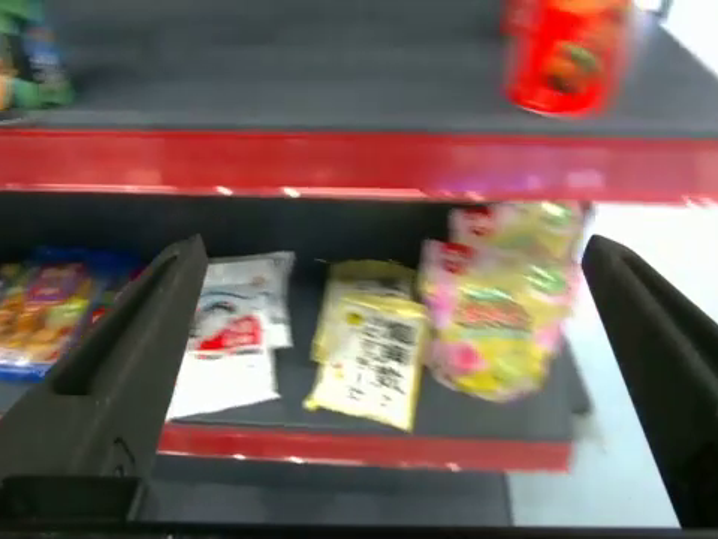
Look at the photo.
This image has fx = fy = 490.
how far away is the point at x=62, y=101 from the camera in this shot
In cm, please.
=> 32.7 cm.
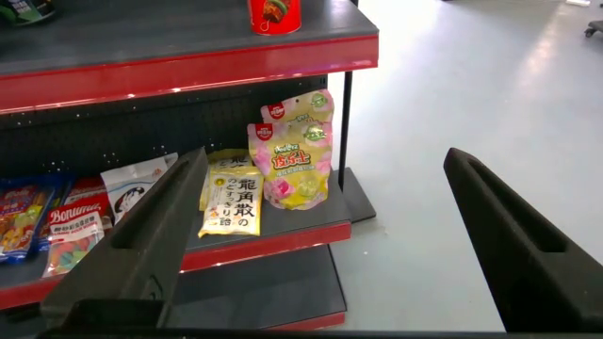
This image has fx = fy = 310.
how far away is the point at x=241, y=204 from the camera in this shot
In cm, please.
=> 69.3 cm.
